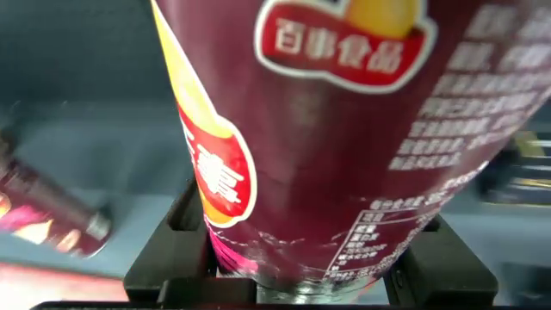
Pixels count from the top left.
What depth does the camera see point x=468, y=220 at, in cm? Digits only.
34.7

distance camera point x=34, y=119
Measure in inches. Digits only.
24.7

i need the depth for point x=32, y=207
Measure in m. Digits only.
0.301

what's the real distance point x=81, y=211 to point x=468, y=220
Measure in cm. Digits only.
49.4

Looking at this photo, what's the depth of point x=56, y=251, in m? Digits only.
0.425

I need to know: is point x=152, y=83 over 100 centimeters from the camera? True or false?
false

